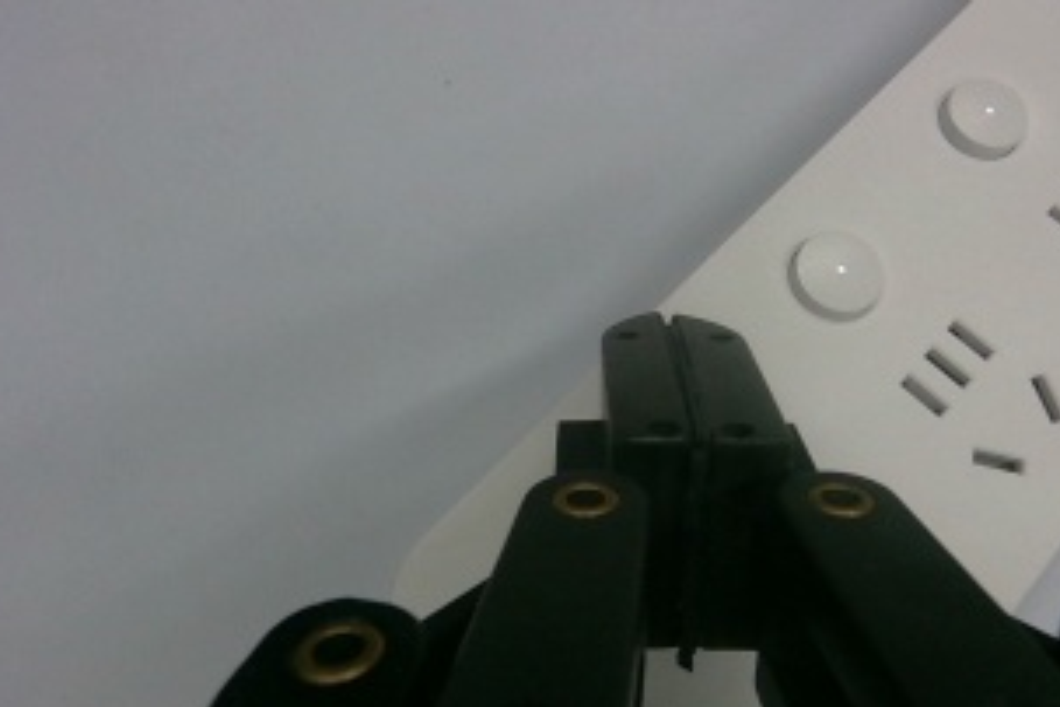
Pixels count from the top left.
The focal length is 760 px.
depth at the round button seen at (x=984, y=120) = 13 centimeters
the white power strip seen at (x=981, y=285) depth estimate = 12 centimeters
